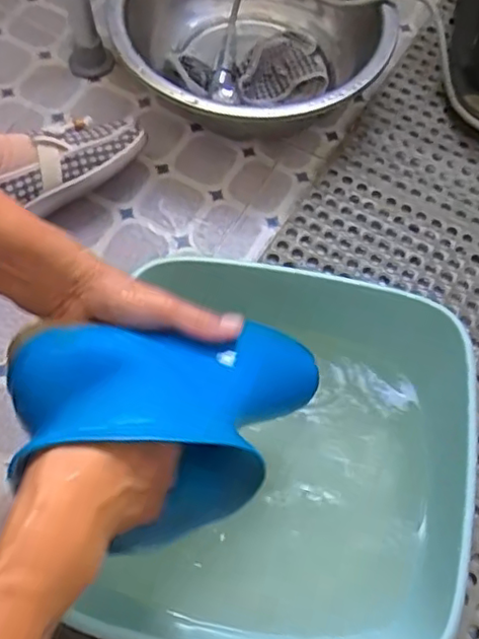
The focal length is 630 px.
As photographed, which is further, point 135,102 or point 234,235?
point 135,102

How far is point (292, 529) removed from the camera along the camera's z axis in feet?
1.73

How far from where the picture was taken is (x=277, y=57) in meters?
0.83

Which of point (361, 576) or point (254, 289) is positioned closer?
point (361, 576)

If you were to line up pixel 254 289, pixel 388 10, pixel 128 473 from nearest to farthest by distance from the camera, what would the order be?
1. pixel 128 473
2. pixel 254 289
3. pixel 388 10

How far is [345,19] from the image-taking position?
816 mm

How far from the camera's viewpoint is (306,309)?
58.3cm

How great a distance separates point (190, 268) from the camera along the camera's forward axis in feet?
1.89

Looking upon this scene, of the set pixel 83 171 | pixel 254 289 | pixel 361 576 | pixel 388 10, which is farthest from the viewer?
pixel 388 10

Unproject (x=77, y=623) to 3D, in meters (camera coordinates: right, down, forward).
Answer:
(-0.113, 0.213, 0.432)

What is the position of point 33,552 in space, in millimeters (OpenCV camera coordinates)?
(-93, 107, 286)

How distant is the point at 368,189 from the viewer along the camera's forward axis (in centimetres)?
76.3

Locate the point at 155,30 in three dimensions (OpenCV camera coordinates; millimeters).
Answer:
(-107, -373, 878)

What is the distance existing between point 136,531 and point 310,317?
283 mm

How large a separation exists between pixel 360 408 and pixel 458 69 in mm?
508

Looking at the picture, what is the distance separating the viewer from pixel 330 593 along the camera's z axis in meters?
0.50

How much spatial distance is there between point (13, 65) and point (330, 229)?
19.24 inches

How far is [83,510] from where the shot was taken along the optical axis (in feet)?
1.01

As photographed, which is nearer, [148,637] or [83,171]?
[148,637]

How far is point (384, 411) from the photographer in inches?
22.62

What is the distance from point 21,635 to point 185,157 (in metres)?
0.62

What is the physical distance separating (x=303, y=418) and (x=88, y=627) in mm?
251

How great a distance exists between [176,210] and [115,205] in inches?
2.73
